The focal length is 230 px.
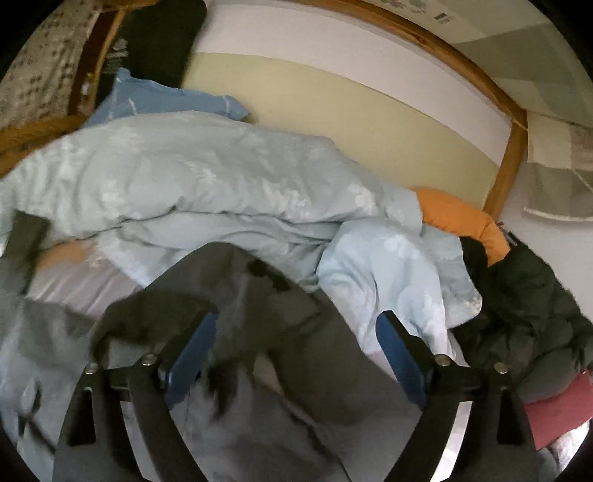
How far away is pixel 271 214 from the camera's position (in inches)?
19.00

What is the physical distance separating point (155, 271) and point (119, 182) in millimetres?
211

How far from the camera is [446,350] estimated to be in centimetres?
37.0

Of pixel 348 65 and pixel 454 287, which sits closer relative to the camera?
pixel 454 287

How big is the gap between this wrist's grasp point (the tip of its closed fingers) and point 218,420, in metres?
0.18

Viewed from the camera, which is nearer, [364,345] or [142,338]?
[142,338]

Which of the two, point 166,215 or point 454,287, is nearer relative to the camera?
point 166,215

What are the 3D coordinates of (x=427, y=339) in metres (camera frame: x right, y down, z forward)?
(0.271, 0.185, 0.389)

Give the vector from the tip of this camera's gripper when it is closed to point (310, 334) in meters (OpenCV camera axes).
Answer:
(0.017, 0.084, 0.180)

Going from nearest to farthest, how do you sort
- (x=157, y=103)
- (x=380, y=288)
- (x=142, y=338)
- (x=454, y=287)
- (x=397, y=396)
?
(x=142, y=338) < (x=397, y=396) < (x=380, y=288) < (x=454, y=287) < (x=157, y=103)

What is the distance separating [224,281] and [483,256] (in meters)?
0.77

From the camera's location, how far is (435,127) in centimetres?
68.3

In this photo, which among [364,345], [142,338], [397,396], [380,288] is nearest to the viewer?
[142,338]

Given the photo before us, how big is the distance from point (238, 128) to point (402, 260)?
0.52 meters

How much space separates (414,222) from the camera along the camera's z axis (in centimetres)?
57.0

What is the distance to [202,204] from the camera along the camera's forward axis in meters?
0.42

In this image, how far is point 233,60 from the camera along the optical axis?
0.59m

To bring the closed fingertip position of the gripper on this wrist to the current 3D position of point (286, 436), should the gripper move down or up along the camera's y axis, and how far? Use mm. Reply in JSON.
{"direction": "down", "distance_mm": 171}

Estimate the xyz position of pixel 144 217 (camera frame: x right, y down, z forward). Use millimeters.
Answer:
(-311, -67, 385)

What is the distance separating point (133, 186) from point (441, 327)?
685mm

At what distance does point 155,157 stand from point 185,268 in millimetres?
265

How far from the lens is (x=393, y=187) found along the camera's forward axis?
1.968 feet

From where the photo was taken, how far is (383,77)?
2.005 ft

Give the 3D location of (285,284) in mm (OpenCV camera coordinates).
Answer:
(-17, 54, 348)

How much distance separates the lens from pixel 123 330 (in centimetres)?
19.8

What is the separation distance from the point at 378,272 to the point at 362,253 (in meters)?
0.05

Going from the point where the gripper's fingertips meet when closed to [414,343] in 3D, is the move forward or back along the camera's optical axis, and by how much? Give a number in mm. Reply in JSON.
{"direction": "back", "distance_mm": 46}
